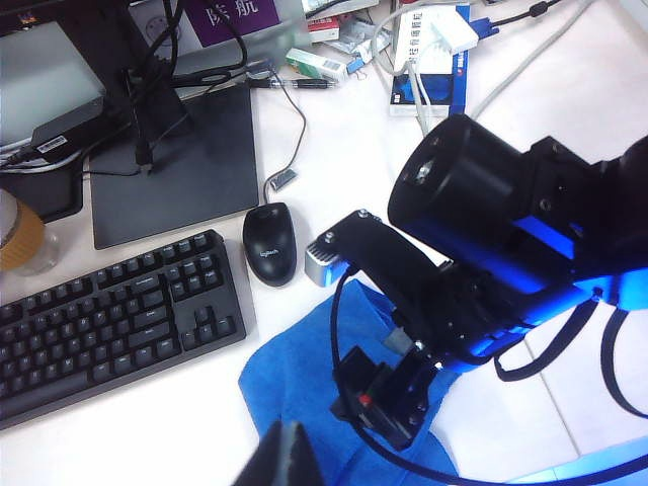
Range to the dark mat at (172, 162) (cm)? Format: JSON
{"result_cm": 64.1}
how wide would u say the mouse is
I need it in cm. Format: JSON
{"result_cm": 5.9}
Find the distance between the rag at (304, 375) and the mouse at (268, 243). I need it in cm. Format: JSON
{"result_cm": 15.5}
